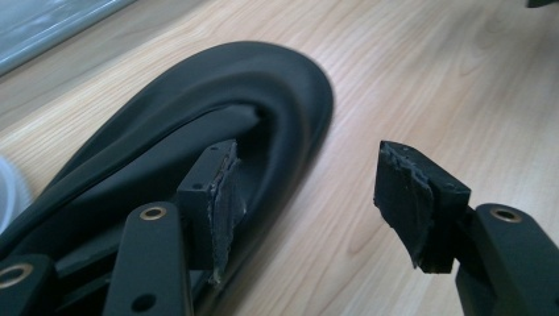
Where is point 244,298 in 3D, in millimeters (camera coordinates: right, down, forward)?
(-19, 74, 151)

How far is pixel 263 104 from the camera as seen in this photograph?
18.8 centimetres

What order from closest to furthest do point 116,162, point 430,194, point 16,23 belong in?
point 430,194 → point 116,162 → point 16,23

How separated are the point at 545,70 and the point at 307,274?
0.941 feet

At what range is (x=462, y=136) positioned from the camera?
216 mm

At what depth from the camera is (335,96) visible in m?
0.216

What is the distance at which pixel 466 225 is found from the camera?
71mm

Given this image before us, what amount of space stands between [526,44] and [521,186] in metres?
0.160

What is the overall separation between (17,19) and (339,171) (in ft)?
0.834

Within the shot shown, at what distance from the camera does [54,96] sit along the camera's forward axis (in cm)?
18.8

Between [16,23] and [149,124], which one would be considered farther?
[16,23]

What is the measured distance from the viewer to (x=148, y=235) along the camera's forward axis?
6.2 cm

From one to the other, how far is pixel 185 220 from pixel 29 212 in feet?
0.366

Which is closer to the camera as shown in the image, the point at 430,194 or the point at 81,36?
the point at 430,194

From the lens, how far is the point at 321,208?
0.177 metres

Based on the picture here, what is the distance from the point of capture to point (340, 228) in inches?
6.83

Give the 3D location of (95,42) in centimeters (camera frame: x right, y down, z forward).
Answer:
(-13.7, -8.6, 21.1)

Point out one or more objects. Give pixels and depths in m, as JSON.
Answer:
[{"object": "sole", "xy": [199, 99], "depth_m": 0.187}]
